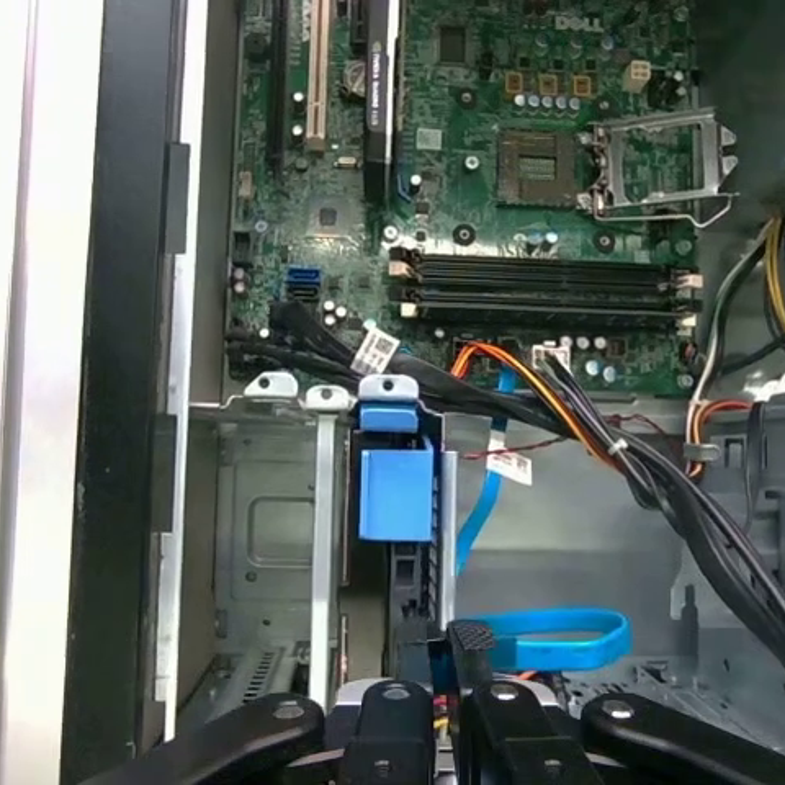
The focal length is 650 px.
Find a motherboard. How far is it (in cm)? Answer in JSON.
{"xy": [463, 170], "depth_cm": 34.3}
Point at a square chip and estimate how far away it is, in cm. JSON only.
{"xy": [537, 159], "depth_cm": 34.5}
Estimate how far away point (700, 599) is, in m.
0.29
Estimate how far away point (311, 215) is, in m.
0.34
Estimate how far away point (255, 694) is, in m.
0.26
